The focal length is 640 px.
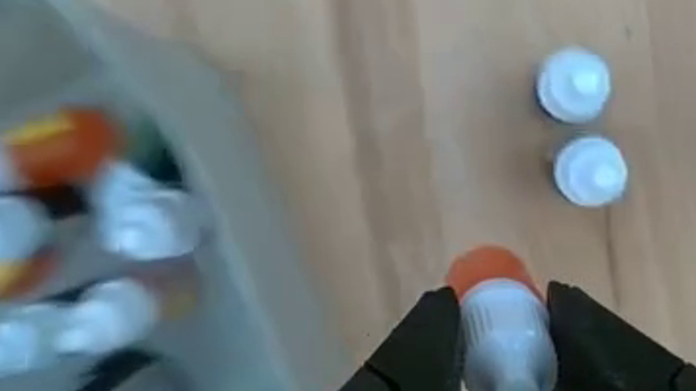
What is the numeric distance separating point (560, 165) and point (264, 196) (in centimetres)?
8.9

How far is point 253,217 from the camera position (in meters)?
0.173

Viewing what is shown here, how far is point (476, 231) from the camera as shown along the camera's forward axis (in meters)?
0.191

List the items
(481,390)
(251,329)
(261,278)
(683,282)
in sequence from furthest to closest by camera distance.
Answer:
1. (251,329)
2. (683,282)
3. (261,278)
4. (481,390)

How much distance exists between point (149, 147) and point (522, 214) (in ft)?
0.367

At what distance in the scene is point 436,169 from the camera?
0.628ft

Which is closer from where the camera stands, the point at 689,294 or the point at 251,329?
the point at 689,294

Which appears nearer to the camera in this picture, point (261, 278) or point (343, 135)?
point (261, 278)

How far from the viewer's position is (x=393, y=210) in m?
0.196

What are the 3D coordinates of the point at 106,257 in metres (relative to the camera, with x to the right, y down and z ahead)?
(-0.069, 0.018, 0.195)

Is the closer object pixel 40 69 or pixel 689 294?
pixel 689 294

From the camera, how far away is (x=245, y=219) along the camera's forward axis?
0.538 feet

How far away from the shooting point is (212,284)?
0.209m

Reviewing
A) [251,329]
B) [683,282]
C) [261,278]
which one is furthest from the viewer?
[251,329]

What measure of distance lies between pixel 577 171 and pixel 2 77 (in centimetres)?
17.7

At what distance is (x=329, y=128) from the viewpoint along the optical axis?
0.197m

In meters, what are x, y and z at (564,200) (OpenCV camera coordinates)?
(0.065, 0.001, 0.184)

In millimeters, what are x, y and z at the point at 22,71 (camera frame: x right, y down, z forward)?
(-99, -38, 210)

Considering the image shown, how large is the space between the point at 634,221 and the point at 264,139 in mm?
116

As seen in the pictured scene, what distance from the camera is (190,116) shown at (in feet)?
0.517

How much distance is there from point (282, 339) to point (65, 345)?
0.204 ft

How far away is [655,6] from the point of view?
17.2 cm

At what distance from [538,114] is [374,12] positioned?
58mm
